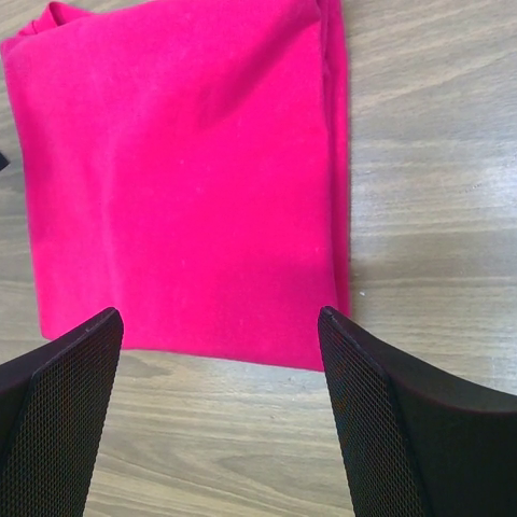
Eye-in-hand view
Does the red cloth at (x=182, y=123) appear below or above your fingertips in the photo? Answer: The red cloth at (x=182, y=123) appears above the fingertips in the photo.
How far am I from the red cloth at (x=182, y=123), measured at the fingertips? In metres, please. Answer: About 0.146 m straight-line.
